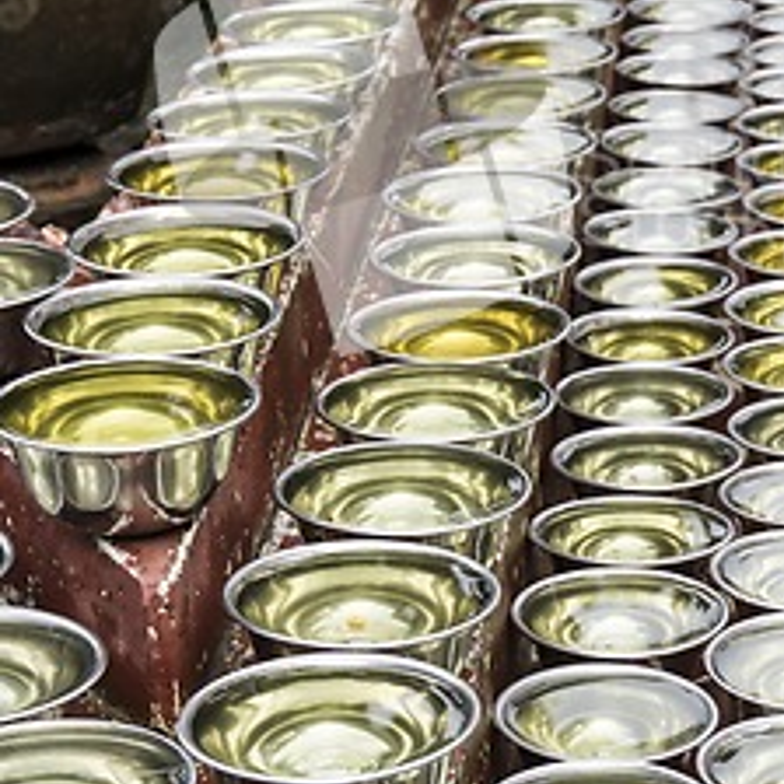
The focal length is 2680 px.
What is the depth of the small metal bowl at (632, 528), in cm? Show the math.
Endpoints: (529, 532), (734, 532)
Actual size ~ 17.7 cm
Size in the image = 734 - 529 = 205 px
Distance from the camera = focal length * actual size / size in the image = 2680 * 17.7 / 205 = 231.4 cm
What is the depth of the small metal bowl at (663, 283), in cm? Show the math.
Endpoints: (573, 283), (735, 283)
Actual size ~ 17.0 cm
Size in the image = 735 - 573 = 162 px
Distance from the camera = focal length * actual size / size in the image = 2680 * 17.0 / 162 = 281.2 cm
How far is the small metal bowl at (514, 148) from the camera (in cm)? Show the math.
Endpoints: (416, 143), (593, 148)
Actual size ~ 20.3 cm
Size in the image = sqrt((593 - 416)**2 + (148 - 143)**2) = 177 px
Distance from the camera = focal length * actual size / size in the image = 2680 * 20.3 / 177 = 307.4 cm
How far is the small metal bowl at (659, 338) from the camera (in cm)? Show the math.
Endpoints: (566, 339), (733, 338)
Actual size ~ 16.6 cm
Size in the image = sqrt((733 - 566)**2 + (339 - 338)**2) = 167 px
Distance from the camera = focal length * actual size / size in the image = 2680 * 16.6 / 167 = 266.4 cm
